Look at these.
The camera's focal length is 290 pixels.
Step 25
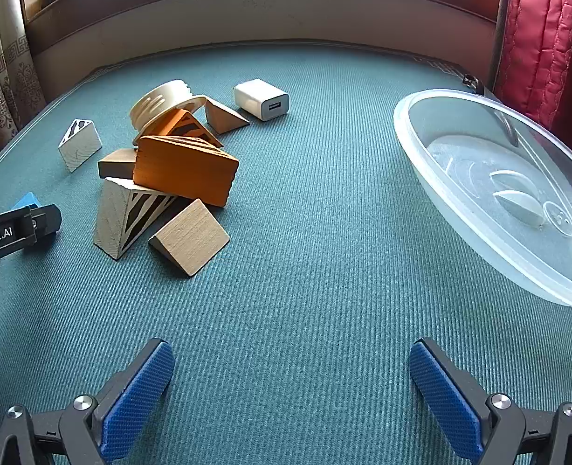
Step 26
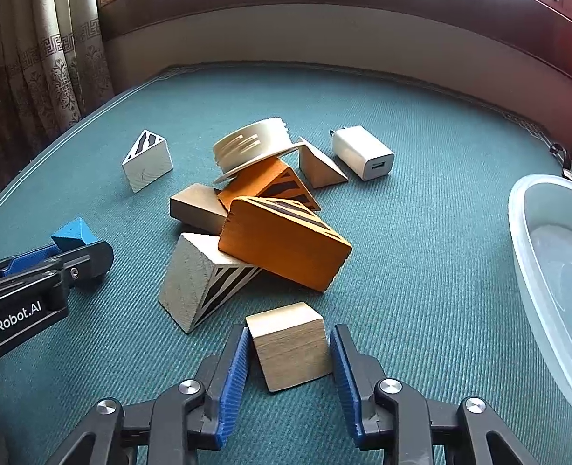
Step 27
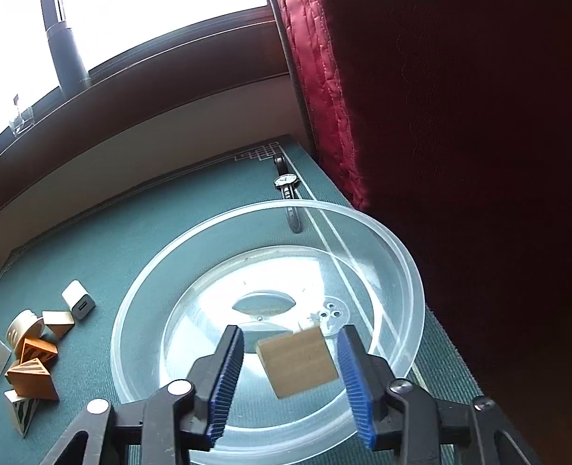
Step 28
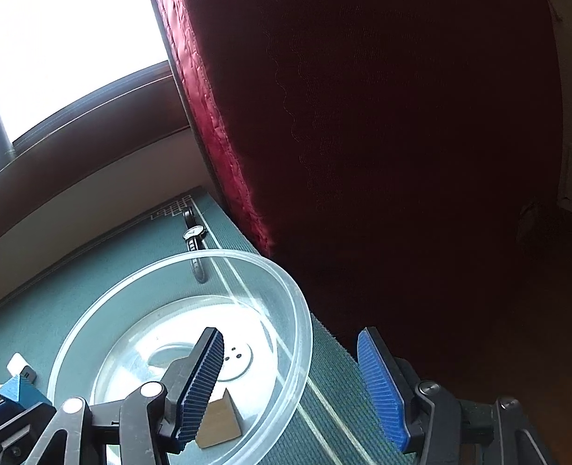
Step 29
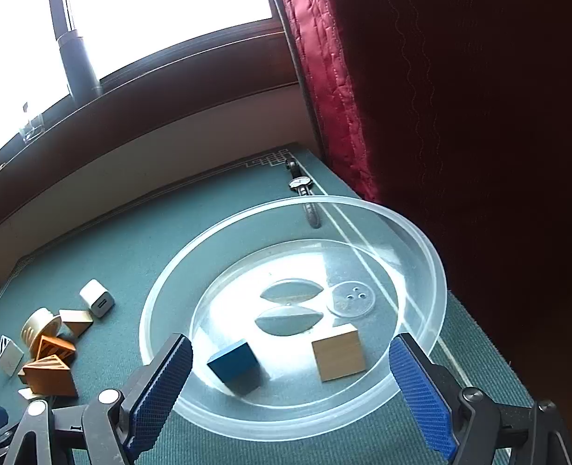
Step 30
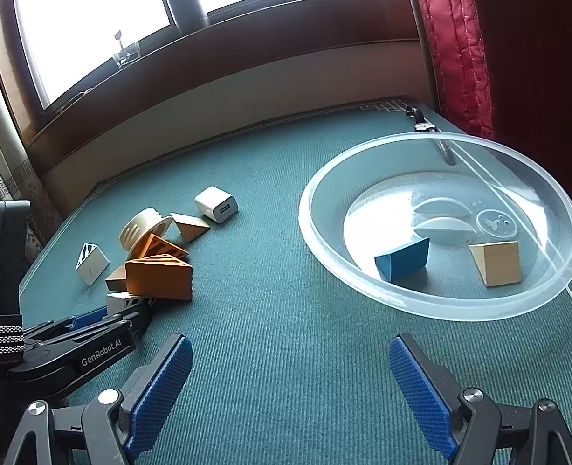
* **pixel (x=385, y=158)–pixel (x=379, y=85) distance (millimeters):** 325
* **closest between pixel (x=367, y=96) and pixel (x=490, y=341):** pixel (x=490, y=341)
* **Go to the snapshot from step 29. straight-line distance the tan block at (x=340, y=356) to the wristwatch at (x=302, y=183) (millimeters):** 260
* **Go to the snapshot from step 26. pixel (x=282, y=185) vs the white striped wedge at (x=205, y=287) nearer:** white striped wedge at (x=205, y=287)
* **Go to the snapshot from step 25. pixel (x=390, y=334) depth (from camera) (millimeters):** 112
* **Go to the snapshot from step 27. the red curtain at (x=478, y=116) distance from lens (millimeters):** 271
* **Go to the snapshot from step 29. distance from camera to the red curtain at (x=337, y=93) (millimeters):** 325
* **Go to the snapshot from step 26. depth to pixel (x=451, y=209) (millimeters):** 184
